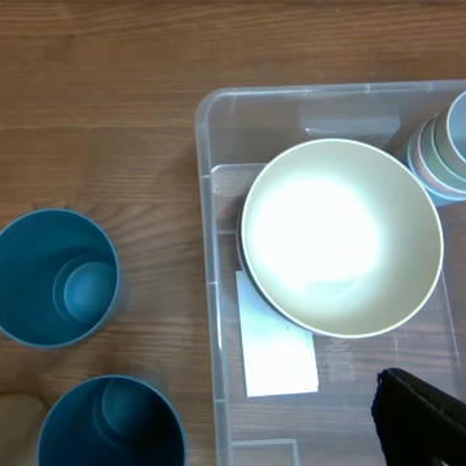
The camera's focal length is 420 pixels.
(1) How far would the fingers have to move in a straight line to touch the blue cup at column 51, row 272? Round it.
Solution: about 0.30 m
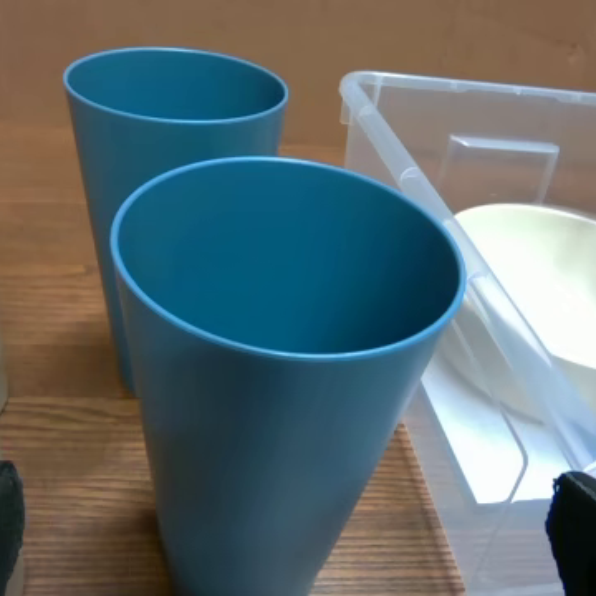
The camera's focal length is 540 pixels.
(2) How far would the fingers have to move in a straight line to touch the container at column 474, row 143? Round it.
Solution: about 0.37 m
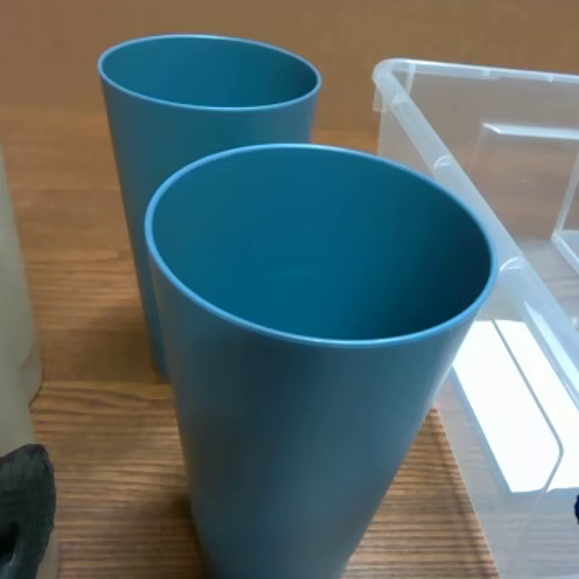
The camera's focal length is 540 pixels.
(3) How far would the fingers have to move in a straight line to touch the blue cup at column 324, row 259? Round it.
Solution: about 0.11 m
